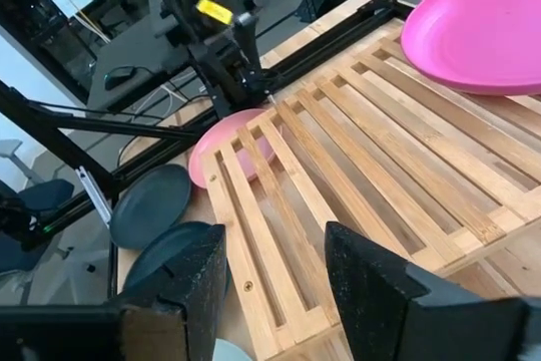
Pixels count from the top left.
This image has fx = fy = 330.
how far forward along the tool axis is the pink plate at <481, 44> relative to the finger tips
218 millimetres forward.

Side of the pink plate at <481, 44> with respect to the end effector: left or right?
Right, no doubt.

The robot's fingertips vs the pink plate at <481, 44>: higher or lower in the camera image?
In the camera image, the robot's fingertips appear lower than the pink plate at <481, 44>.

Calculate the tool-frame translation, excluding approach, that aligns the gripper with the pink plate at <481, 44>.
It's 199 millimetres right and 69 millimetres up.

